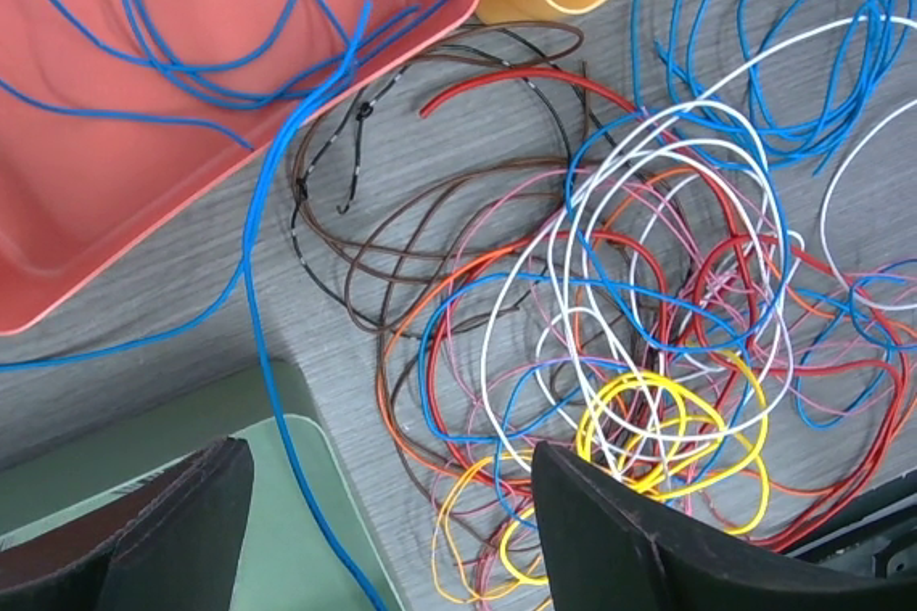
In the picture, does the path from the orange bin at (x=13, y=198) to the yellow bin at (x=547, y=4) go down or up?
up
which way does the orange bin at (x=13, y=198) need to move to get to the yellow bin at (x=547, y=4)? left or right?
right
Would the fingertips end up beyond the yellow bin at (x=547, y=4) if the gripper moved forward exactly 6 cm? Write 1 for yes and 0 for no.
0
